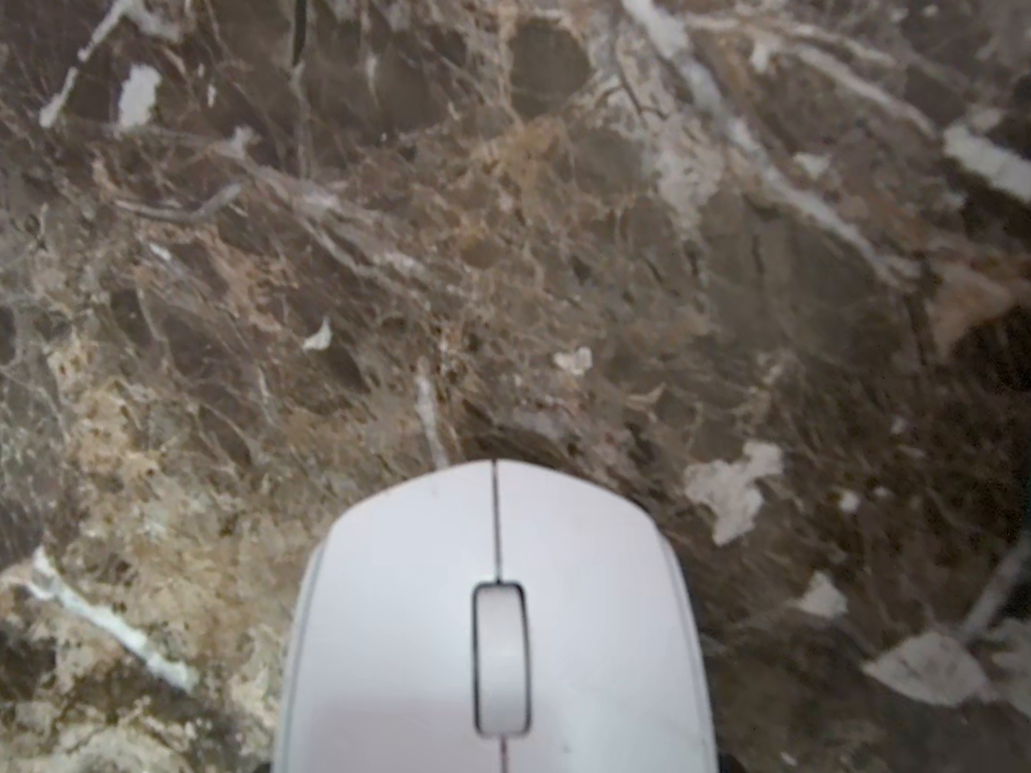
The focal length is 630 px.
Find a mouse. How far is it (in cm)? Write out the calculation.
Location: (499, 731)
Edge pixels: (279, 730), (713, 730)
Apparent size = 713 − 279 = 434 px
Real size ≈ 5.4 cm
Depth = focal length × real size ÷ apparent size = 630 × 5.4 ÷ 434 = 7.8 cm
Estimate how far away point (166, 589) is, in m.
0.13
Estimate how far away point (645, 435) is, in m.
0.12
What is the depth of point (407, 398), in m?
0.12
